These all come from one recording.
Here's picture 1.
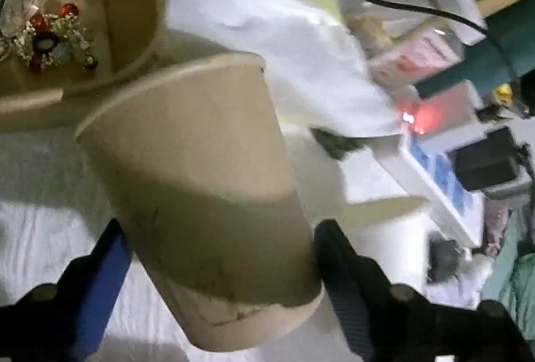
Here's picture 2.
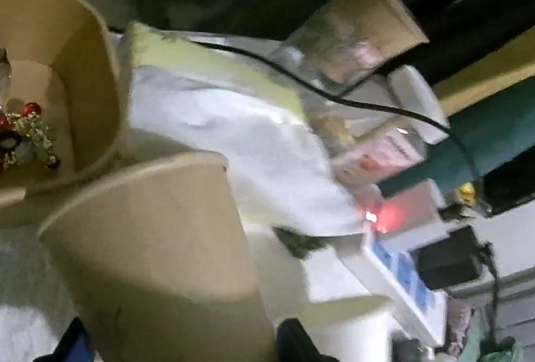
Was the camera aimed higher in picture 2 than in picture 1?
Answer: Yes
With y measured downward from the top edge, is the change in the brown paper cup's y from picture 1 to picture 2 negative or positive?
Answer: Positive
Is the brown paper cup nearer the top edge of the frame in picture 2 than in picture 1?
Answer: No
